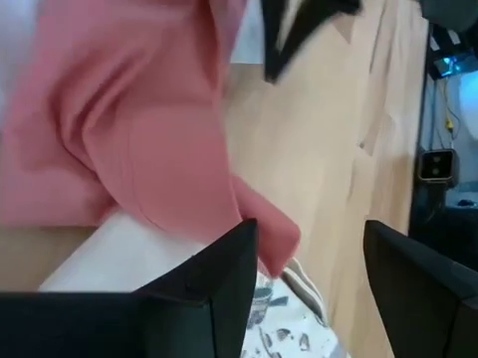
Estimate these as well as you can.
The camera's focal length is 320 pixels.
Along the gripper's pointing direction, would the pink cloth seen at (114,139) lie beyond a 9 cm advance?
no

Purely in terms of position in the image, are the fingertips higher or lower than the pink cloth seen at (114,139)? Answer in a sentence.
In the image, the fingertips appear lower than the pink cloth seen at (114,139).

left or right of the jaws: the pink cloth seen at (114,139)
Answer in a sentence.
To bring the tool in line with the pink cloth seen at (114,139), nudge it left.

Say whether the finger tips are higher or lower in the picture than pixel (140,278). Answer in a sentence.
The finger tips are higher in the picture.

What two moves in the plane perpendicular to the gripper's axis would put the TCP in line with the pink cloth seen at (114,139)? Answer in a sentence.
The alignment correction needed for the pink cloth seen at (114,139) in the gripper frame is 9.4 cm to the left and 2.1 cm up.

